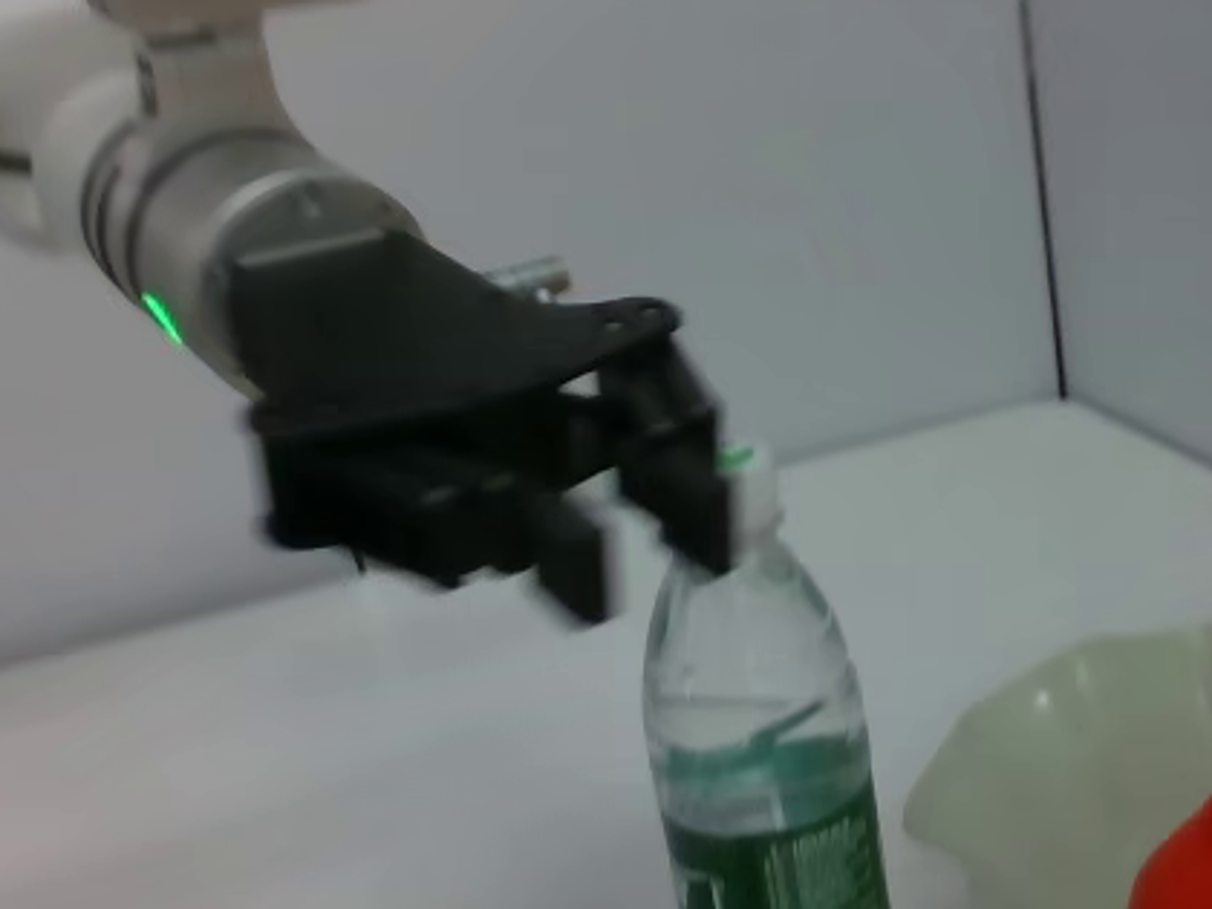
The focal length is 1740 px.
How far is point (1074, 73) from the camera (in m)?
0.894
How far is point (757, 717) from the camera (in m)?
0.451
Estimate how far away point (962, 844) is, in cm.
50.2
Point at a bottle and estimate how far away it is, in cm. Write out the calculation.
Position in the image: (757, 734)
Edge pixels: (655, 781), (865, 746)
Size in pixels = sqrt((865 - 655)^2 + (781 - 746)^2) = 213 px
True size ≈ 5.7 cm
Depth = focal length * true size / size in pixels = 1740 * 5.7 / 213 = 46.6 cm
